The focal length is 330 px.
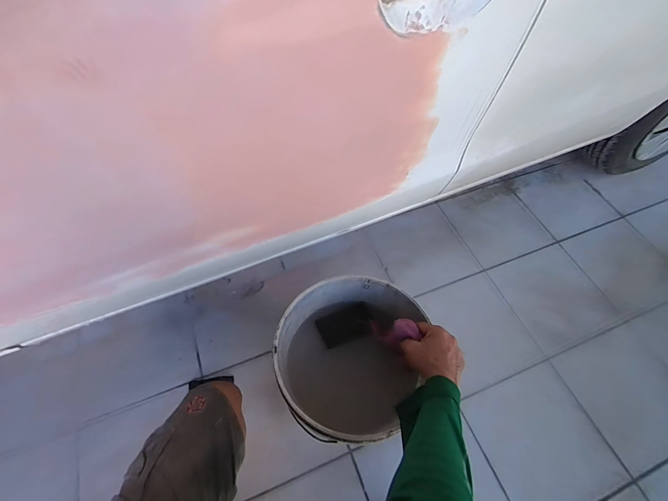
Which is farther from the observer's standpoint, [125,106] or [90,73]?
[125,106]

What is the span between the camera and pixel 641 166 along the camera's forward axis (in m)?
1.280

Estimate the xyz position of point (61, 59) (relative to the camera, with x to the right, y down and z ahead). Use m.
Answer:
(-0.240, -0.169, 0.291)

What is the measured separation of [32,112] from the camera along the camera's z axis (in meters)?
0.312

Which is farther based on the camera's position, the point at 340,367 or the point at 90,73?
the point at 340,367

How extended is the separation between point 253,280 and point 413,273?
1.658 ft

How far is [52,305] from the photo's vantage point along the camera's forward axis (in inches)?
21.99

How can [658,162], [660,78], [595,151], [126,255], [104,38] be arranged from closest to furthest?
[104,38] → [126,255] → [660,78] → [595,151] → [658,162]

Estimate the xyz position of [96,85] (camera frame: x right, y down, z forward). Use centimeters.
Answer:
(-22.7, -15.8, 31.4)

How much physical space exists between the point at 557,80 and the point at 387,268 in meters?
0.625

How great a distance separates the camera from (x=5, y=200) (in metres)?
0.369

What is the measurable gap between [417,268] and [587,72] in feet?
2.029

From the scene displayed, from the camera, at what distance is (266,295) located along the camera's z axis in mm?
1021

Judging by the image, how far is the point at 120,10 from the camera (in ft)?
0.927

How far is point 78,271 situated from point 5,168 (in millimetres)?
215

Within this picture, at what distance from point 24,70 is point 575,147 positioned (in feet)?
3.876

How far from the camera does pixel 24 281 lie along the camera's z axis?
474 mm

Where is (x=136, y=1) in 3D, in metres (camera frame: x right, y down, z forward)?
(-0.169, -0.213, 0.282)

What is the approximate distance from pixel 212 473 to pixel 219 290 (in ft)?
1.759

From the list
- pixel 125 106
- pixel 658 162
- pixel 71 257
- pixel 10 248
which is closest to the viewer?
pixel 125 106

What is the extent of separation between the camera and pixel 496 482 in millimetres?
762

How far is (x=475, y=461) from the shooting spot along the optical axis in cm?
81.8

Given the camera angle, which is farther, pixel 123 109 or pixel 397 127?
pixel 397 127
